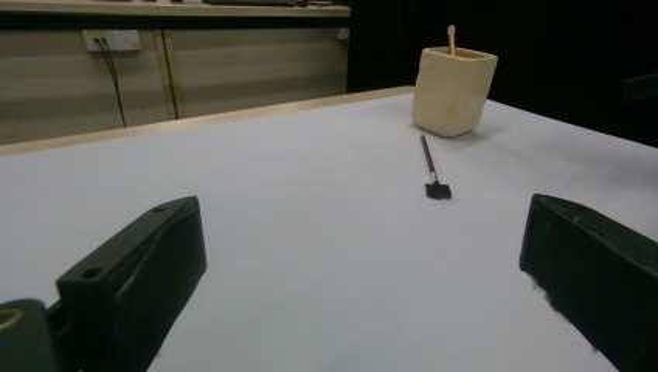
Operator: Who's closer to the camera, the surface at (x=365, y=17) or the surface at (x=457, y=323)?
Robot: the surface at (x=457, y=323)
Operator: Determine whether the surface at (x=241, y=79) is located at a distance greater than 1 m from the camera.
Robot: yes
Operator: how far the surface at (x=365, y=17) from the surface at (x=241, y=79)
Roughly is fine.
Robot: roughly 0.6 m
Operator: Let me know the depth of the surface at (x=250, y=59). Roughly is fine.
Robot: roughly 1.6 m
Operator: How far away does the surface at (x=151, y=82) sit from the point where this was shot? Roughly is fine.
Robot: roughly 1.3 m
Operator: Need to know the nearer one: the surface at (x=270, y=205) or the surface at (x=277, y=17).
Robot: the surface at (x=270, y=205)
